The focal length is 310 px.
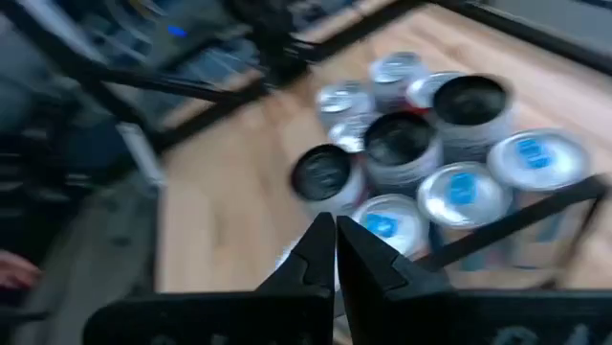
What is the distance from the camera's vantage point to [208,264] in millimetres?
487

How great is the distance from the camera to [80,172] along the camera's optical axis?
0.80 m

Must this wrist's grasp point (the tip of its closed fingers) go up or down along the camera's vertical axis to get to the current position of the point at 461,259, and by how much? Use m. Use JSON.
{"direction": "down", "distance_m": 0.033}

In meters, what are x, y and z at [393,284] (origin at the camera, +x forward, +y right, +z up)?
(0.061, 0.016, -0.022)

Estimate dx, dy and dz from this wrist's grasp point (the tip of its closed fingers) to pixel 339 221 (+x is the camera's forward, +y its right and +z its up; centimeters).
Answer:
(-1.2, -0.2, 0.3)

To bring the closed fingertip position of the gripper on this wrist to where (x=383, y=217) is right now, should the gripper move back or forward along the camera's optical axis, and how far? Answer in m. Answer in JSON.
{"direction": "forward", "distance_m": 0.111}

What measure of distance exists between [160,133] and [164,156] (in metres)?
0.07

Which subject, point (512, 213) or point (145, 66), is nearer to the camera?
point (512, 213)

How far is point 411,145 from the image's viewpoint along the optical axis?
222mm

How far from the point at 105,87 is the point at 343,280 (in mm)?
717

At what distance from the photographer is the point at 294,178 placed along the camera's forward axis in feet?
0.80

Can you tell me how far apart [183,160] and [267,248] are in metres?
0.36

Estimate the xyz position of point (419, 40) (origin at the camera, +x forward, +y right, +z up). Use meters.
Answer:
(0.638, 0.221, 0.272)

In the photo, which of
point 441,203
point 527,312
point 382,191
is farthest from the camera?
point 382,191

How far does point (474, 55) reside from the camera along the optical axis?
1.797 ft

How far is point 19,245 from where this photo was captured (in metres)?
2.00

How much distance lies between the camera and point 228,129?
710 mm

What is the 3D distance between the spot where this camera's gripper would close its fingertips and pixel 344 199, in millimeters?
118

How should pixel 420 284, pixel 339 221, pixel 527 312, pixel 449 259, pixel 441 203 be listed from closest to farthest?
pixel 527 312, pixel 420 284, pixel 339 221, pixel 449 259, pixel 441 203

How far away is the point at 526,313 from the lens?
3.6 centimetres

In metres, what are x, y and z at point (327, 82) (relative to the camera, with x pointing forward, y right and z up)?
(0.671, 0.033, 0.193)

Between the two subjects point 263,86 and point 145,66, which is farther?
point 145,66

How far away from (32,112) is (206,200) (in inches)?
22.86

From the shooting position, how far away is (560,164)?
195mm

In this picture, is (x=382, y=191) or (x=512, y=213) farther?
(x=382, y=191)

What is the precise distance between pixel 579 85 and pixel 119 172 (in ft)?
3.06

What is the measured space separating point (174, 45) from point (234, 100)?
0.52 metres
